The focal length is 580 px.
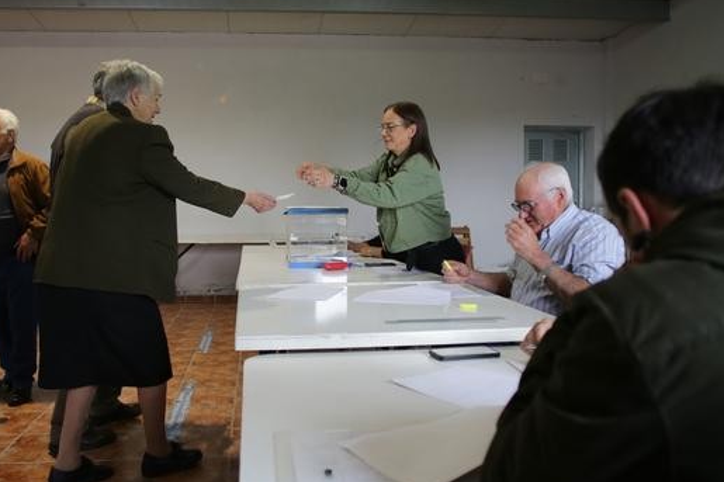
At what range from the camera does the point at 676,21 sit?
5.57 meters

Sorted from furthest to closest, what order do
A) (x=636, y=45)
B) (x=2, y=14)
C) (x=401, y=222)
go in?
(x=636, y=45) → (x=2, y=14) → (x=401, y=222)

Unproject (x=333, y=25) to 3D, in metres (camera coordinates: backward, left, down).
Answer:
(-5.86, 0.29, -2.17)

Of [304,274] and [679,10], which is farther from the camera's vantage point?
[679,10]

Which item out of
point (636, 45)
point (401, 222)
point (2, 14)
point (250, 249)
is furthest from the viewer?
point (636, 45)

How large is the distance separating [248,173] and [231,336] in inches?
88.7

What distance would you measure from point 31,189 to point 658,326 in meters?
2.99

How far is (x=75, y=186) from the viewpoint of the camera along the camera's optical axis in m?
1.73

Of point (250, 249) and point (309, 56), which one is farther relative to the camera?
point (309, 56)

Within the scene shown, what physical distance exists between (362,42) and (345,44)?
0.59ft

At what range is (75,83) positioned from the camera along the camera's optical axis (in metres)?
5.65

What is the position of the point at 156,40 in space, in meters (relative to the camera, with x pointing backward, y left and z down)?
(-5.79, 2.11, -2.07)

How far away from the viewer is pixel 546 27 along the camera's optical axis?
6.18 meters

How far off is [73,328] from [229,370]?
66.6 inches

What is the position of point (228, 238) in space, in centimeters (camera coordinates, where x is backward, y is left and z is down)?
(-572, 134, -3)

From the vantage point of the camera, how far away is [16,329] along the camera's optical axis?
273cm

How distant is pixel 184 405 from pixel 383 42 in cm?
463

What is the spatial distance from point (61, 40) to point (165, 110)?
49.6 inches

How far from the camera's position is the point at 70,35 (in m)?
5.63

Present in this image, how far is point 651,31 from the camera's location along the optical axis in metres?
5.95

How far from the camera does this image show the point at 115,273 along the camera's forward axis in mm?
1733

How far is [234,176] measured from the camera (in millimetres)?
6013
